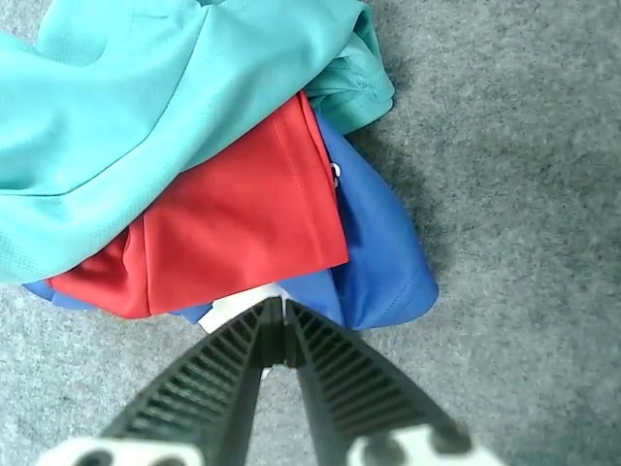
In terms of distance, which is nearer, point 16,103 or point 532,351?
point 16,103

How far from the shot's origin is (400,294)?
0.773 feet

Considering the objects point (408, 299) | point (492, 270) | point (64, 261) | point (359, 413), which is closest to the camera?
point (359, 413)

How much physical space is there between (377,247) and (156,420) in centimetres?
16.9

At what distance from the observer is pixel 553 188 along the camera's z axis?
25.3 cm

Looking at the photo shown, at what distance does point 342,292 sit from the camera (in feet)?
0.796

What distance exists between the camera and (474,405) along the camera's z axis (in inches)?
10.23

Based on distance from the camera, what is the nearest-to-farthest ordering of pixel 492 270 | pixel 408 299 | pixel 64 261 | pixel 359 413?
pixel 359 413 → pixel 64 261 → pixel 408 299 → pixel 492 270

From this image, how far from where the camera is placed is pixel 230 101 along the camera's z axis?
187mm

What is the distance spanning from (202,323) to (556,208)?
0.224 metres

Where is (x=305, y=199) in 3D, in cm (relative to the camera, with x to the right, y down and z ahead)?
(-0.2, -1.7, 22.1)

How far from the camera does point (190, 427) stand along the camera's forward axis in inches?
3.22

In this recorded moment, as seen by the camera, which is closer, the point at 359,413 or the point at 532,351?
the point at 359,413

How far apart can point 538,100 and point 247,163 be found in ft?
0.567

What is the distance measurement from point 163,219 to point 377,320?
129mm

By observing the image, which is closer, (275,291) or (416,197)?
(275,291)

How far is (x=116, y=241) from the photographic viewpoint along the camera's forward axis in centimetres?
19.2

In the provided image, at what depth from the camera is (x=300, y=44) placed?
0.200 meters

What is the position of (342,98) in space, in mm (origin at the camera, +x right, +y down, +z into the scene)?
(19, -78, 251)

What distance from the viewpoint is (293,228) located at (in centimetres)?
21.7

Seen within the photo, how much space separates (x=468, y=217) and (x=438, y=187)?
0.025 meters

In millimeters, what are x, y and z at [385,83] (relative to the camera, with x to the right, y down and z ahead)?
(40, -79, 231)

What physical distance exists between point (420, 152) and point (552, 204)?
0.080 meters
